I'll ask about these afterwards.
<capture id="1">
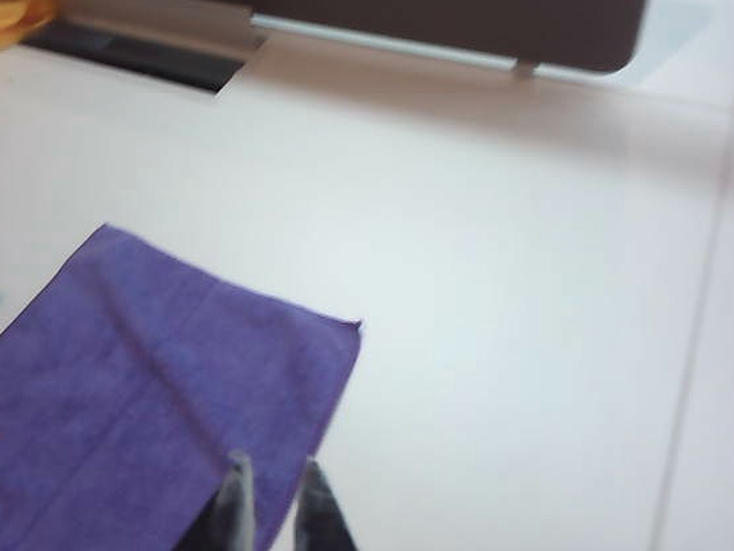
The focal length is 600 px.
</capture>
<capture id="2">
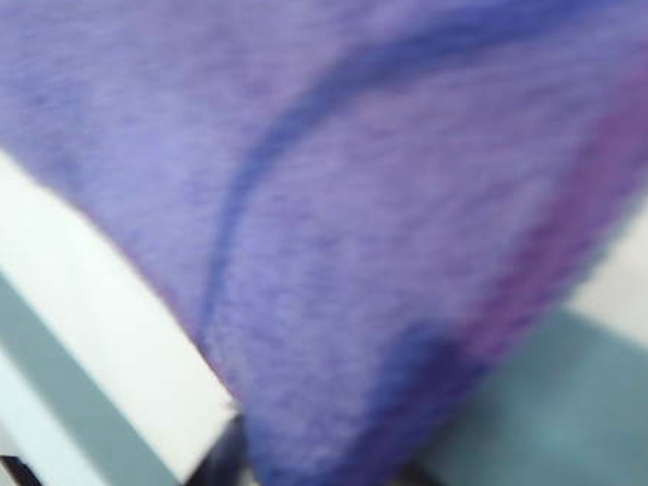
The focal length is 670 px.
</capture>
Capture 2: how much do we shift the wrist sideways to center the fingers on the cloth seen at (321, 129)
0.2 in right
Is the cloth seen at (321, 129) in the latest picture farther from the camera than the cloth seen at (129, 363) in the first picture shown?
no
